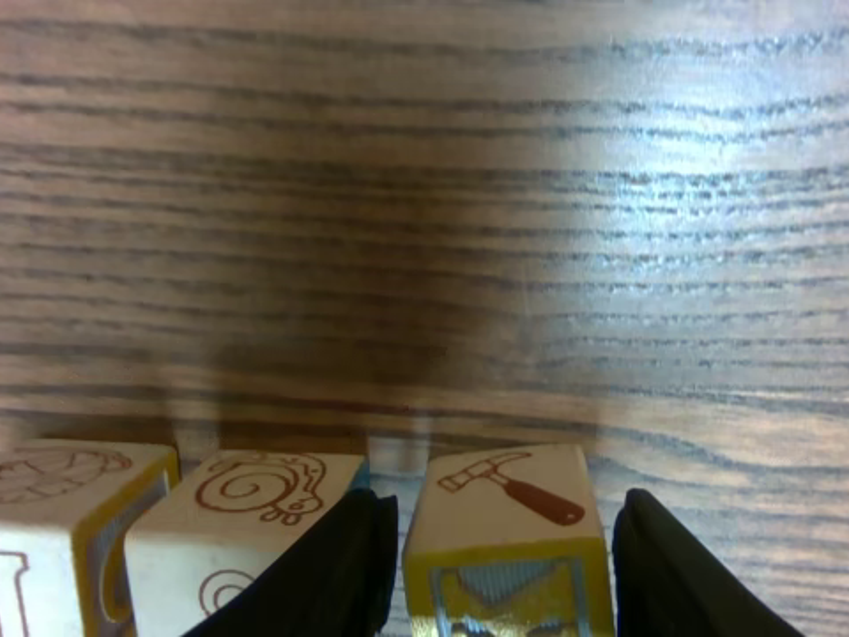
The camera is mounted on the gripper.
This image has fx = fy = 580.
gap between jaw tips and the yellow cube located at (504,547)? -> 0.5 in
